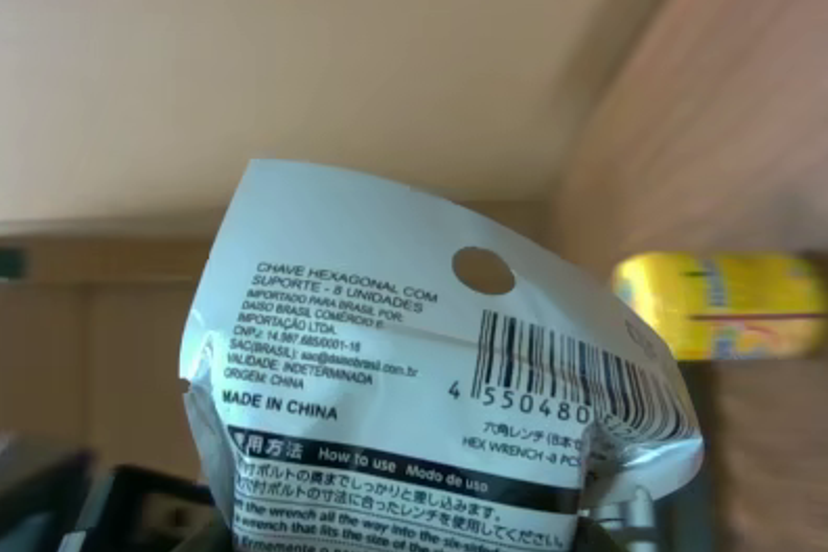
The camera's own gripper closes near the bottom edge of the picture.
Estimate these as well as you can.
Query: how far in front of the tool tip is the can, along the approach
In m, please. Leave out the unit.
Result: 0.227
Query: Lateral offset, tool tip to the can, in m? Leave out the unit. Count right as positive.
Result: +0.158
Query: Which way, up or down in its own camera frame, should the end effector shift to point directly at the packet?
Result: up
Query: My fingers vs the packet: how far apart, left to right, in m? Leave out the unit. Count right as positive.
Result: +0.002
